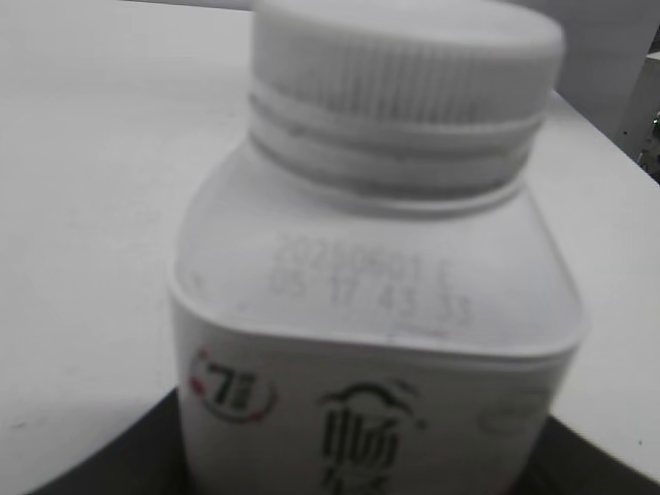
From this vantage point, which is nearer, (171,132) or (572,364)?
(572,364)

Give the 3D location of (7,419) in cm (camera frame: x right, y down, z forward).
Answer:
(-8.8, 5.2, 14.0)

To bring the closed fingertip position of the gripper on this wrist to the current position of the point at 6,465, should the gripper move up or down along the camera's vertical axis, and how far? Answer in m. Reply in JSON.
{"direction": "down", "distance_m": 0.024}

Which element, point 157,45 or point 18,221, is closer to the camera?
point 18,221

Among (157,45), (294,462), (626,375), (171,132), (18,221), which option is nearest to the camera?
(294,462)

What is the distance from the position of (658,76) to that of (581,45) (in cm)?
55.4

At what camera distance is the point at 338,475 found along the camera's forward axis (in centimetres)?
6.8

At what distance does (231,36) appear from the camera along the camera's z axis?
0.510 metres

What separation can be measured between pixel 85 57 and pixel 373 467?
43.9 centimetres

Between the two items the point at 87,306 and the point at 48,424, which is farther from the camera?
the point at 87,306

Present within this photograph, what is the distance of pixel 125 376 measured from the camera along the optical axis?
156 mm

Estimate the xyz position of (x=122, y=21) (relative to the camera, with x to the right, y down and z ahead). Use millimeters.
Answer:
(-213, -215, 524)

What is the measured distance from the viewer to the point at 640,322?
7.84 inches

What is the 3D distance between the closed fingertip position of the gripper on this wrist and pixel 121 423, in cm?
6.7

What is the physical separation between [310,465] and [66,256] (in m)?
0.172

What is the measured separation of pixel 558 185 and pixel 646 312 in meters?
0.108

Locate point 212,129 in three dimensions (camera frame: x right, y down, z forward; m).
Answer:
(-0.074, -0.064, 0.321)

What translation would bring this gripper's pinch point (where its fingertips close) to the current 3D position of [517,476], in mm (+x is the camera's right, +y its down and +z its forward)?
(23, -2, -51)

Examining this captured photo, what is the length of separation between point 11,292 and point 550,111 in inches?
14.75

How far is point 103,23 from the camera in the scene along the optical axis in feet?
1.672

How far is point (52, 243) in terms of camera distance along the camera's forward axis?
209mm

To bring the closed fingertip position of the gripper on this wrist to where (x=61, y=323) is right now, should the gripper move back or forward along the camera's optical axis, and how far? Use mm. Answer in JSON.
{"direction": "forward", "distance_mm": 53}

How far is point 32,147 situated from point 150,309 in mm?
155

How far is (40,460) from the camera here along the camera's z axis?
5.15 inches

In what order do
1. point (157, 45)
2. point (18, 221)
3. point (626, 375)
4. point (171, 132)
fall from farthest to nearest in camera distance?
point (157, 45), point (171, 132), point (18, 221), point (626, 375)

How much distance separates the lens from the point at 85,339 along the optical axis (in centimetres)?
16.8

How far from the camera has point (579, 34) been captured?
61.3cm
